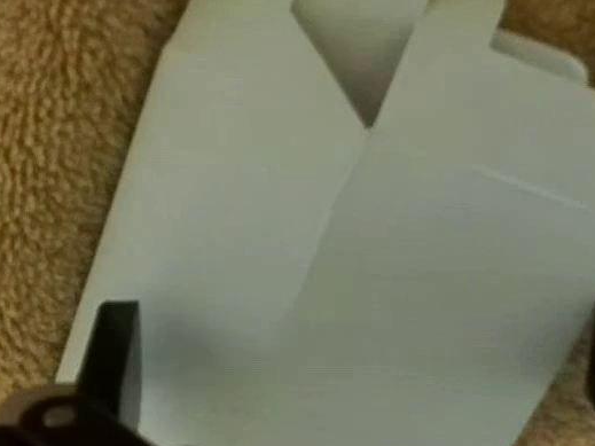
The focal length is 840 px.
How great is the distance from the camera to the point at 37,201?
170mm

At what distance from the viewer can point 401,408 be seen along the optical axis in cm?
16.2

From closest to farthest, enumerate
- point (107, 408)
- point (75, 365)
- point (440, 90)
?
point (107, 408) → point (440, 90) → point (75, 365)

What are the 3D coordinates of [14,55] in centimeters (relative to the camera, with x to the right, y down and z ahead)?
(-5.5, -3.3, 15.8)

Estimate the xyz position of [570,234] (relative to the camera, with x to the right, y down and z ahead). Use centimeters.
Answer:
(4.7, 0.2, 15.0)

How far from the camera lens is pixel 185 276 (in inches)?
6.05

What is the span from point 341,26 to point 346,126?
1.7 centimetres

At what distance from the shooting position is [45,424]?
0.111 metres

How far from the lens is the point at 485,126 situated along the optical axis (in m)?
0.145

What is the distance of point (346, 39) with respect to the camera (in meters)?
0.145

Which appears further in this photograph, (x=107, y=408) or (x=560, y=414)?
(x=560, y=414)

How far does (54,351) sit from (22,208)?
35 mm

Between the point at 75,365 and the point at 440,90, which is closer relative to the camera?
the point at 440,90

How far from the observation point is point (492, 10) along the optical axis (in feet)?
0.475

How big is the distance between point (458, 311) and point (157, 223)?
0.186 feet

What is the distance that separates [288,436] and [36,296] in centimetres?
6.2

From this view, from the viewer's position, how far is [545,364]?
16.1cm

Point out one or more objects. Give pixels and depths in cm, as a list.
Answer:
- carton (391, 257): 15.1 cm
